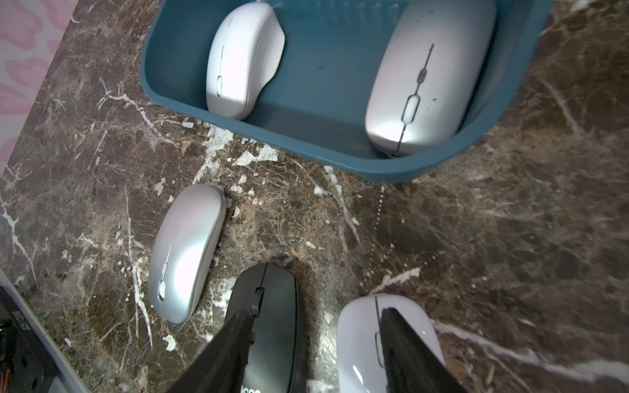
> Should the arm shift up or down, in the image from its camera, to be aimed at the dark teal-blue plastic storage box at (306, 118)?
Up
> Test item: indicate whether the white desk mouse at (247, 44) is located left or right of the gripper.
Left
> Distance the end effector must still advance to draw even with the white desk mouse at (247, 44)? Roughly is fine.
15 centimeters
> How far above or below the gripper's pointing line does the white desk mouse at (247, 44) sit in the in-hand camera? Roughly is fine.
Up 11 centimeters
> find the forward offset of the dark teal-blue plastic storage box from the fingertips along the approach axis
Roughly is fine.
13 centimeters
